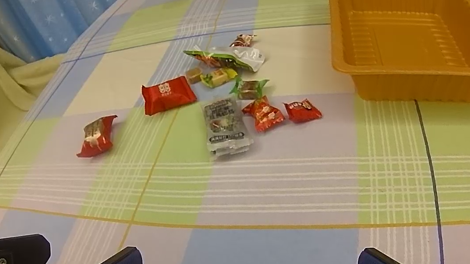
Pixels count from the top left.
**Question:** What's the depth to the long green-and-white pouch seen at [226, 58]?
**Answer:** The camera is 42.2cm from the long green-and-white pouch seen at [226, 58].

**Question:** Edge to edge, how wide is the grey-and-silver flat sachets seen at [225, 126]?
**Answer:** It measures about 4.0cm.

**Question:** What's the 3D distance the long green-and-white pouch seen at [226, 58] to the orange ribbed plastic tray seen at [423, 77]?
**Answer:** Straight line: 24.8cm.

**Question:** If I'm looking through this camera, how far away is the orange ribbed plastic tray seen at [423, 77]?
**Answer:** About 29.6cm from the camera.

